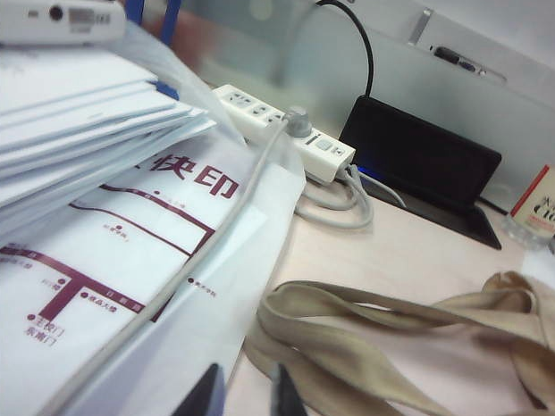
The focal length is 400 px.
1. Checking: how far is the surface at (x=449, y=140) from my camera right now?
Around 23.0 in
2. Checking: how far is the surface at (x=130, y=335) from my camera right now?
Around 8.7 in
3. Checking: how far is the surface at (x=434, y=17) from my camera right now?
Around 27.6 in
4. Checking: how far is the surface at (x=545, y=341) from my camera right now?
Around 13.0 in
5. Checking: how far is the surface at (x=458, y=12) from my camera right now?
Around 27.3 in
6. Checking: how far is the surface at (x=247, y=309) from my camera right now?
Around 11.1 in
